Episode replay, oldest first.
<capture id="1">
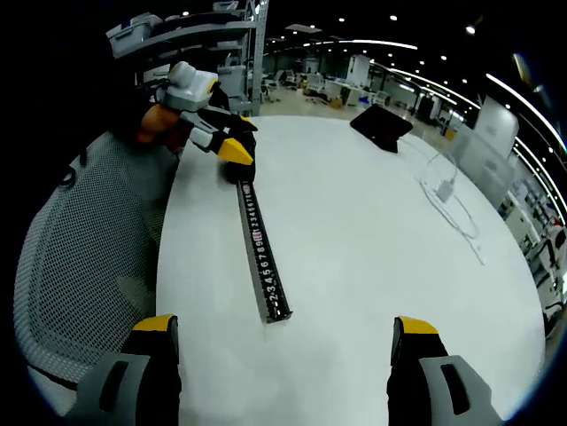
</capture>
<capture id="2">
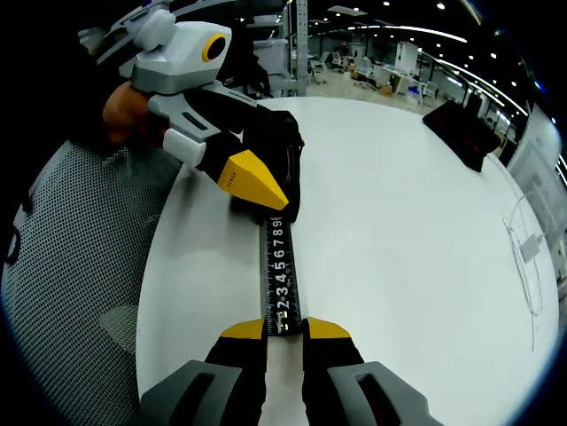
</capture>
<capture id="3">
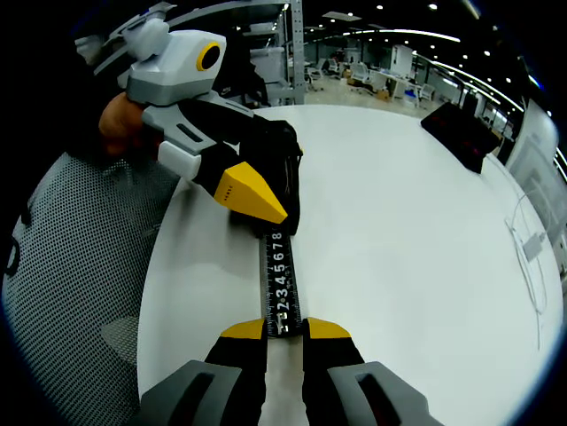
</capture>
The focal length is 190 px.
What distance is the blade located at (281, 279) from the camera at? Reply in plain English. About 12.4 cm.
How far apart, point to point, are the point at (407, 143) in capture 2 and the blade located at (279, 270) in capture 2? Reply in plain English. Looks like 33.9 cm.
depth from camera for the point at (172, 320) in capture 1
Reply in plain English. It's roughly 9.3 cm from the lens.
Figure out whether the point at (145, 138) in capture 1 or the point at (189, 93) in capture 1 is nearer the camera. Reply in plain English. The point at (189, 93) in capture 1, by the look of it.
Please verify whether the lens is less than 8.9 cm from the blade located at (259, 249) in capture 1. No.
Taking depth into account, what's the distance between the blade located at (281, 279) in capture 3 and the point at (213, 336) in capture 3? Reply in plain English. My estimate is 7.3 cm.
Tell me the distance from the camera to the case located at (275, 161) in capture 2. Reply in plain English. The camera is 14.4 cm from the case located at (275, 161) in capture 2.
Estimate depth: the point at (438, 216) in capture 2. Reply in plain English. Roughly 18.2 cm from the viewpoint.
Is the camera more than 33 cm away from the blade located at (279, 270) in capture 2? No.
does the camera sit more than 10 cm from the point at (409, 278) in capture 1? Yes.
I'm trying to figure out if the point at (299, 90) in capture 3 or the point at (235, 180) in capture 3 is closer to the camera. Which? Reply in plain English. Going with the point at (235, 180) in capture 3.
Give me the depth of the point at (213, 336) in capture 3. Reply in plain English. It's roughly 12.0 cm from the lens.
